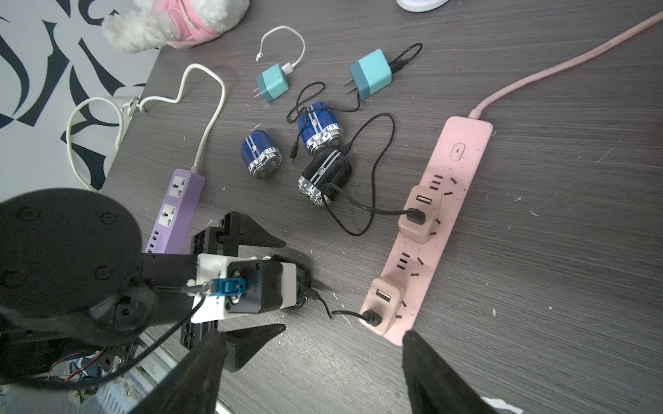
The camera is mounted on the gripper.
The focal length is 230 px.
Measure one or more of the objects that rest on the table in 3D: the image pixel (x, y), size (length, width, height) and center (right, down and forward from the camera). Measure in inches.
1. teal USB charger: [373, 72], [4.3, 1.5, 1.3], [2.9, -6.9, 12.7] in

